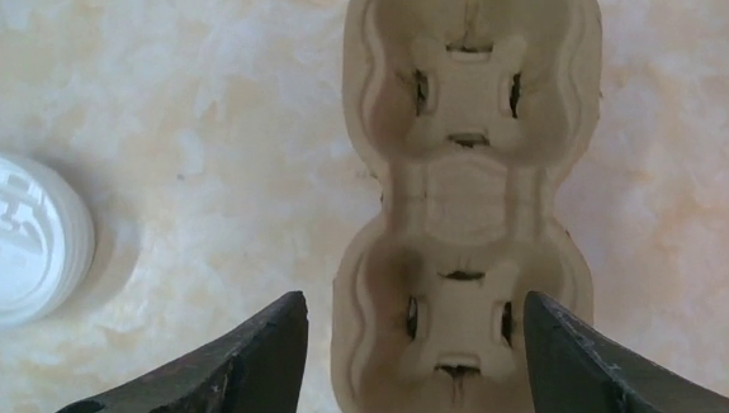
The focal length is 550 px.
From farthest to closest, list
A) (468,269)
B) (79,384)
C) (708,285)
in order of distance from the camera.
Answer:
(79,384) → (708,285) → (468,269)

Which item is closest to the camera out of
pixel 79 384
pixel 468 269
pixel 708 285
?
pixel 468 269

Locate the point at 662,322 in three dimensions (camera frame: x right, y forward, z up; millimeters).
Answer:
(163, 281, -64)

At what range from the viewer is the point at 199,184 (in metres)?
0.318

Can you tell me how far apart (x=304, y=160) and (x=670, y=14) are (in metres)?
0.225

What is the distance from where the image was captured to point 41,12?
1.112 ft

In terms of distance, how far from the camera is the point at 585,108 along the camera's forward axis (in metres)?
0.216

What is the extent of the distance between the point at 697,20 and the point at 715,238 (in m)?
0.126

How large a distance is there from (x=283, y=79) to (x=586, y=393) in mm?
265

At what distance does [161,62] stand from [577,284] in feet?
0.842

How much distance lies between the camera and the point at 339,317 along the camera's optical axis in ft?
0.740

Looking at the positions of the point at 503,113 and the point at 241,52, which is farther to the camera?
the point at 241,52

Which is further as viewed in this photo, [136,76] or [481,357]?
[136,76]

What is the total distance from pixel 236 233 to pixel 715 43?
29.2 centimetres

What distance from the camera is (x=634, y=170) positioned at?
0.291 meters

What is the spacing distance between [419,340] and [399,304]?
0.022 metres

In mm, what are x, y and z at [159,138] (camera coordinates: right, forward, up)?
(-113, 323, 38)

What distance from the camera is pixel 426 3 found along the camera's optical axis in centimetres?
24.5

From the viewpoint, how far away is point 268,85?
320mm

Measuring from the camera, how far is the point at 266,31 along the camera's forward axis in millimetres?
323

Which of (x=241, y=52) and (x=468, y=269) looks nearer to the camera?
(x=468, y=269)

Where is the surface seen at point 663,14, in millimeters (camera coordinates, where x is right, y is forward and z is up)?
(172, 299, 111)

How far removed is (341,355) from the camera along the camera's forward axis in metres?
0.224
